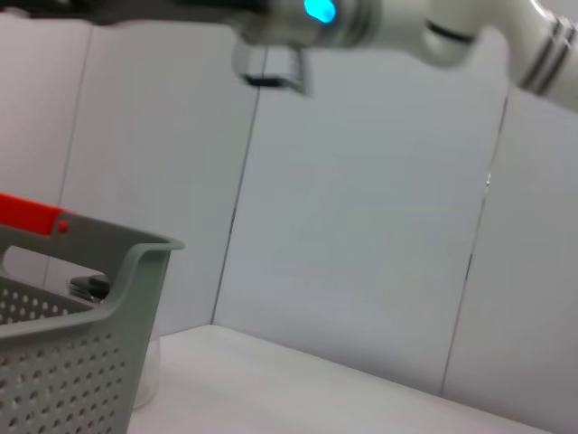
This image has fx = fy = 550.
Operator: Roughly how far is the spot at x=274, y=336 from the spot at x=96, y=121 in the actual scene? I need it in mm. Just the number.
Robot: 475
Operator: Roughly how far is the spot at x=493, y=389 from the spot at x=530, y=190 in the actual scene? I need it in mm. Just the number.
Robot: 296
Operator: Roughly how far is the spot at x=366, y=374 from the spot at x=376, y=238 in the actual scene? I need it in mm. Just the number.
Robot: 212
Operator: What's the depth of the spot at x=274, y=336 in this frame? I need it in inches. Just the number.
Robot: 36.3
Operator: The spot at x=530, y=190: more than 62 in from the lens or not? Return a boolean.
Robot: false
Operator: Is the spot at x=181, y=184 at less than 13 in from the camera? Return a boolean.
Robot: false
